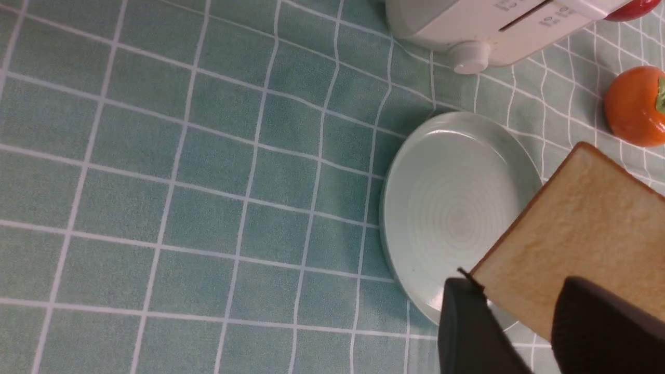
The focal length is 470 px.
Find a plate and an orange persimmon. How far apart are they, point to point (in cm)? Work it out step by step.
Plate: at (463, 183), depth ~ 40.3 cm
Orange persimmon: at (636, 92), depth ~ 49.4 cm
Gap across the image ~ 22.7 cm
Depth gap = 49.4 - 40.3 = 9.1 cm
Distance = sqrt(gap across the image**2 + depth gap**2) = sqrt(22.7**2 + 9.1**2) = 24.5 cm
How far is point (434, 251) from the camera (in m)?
0.37
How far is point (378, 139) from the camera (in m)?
0.38
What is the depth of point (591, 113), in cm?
55.5
